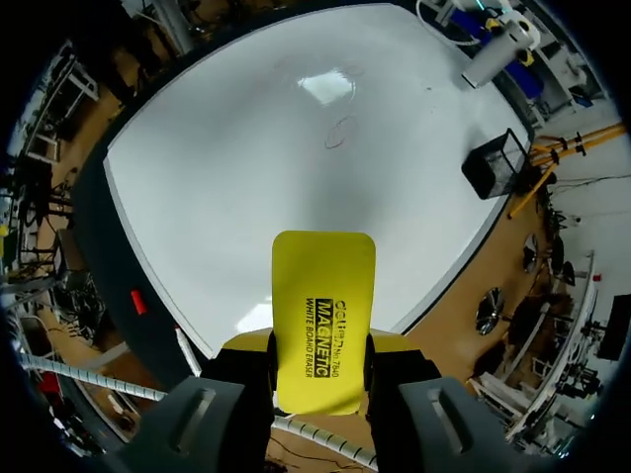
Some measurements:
Out of pixel column 175, row 208 and pixel column 294, row 339, closest to the camera is pixel column 294, row 339.
Checking pixel column 347, row 312 against pixel column 486, row 212, the farther from the camera turns out to be pixel column 486, row 212.
From pixel column 231, row 345 to pixel column 175, row 208 it is 24.3 centimeters.
The camera depth at pixel column 231, row 345 is 7.8 centimeters.
The distance between the lens and pixel column 307, row 139 is 25.5 centimeters.
Relative to the camera, pixel column 196, row 147 sits at a depth of 24.6 centimeters.
